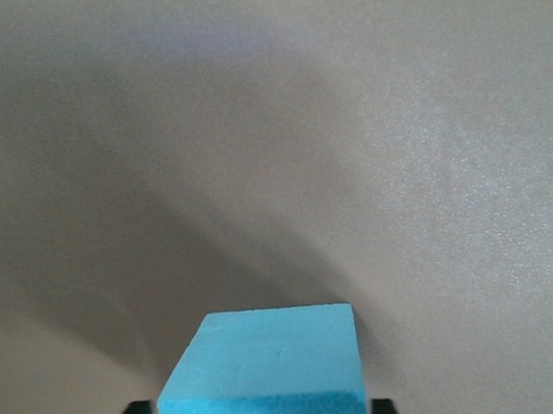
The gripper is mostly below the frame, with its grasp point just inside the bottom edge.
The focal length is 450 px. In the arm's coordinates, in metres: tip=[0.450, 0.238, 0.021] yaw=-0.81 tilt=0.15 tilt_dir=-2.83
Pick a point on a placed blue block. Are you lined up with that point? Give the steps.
Placed blue block: pixel (261, 402)
Where the gripper would land: (262, 412)
Gap right in the image ≈ 0.005 m
Gap up in the image ≈ 0.028 m
Image right, in the arm's axes = (cos(yaw), sin(yaw)) = (cos(-0.81), sin(-0.81)) = (0.689, -0.724)
Image up, in the arm's axes = (-sin(yaw), cos(yaw)) = (0.724, 0.689)
Move = gap right × image right + gap up × image up = 0.005 × (0.689, -0.724) + 0.028 × (0.724, 0.689) = (0.024, 0.016) m
Target = tip + move = (0.450, 0.238) + (0.024, 0.016) = (0.474, 0.254) m
Length of the move = √(0.024² + 0.016²) = 0.029 m
Lined up (within 0.02 m)? 0.029 ≥ 0.02, so no
